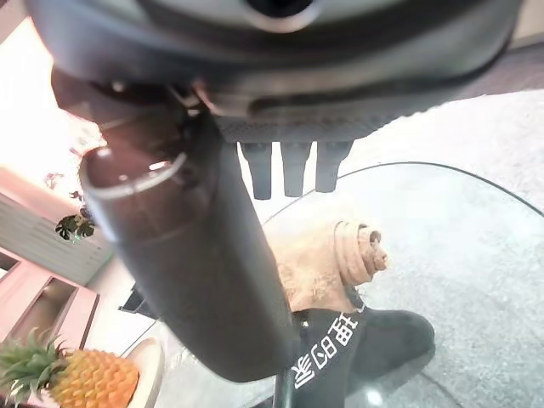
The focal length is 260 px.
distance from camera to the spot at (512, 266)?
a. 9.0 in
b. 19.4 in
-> b
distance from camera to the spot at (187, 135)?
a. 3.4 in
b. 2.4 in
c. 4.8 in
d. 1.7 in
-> b
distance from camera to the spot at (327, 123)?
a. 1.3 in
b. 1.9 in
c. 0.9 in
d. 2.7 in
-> d
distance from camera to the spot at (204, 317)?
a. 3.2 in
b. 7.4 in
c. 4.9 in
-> a
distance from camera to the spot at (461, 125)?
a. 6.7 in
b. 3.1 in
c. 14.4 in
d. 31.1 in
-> d
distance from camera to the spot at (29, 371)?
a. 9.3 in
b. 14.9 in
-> b
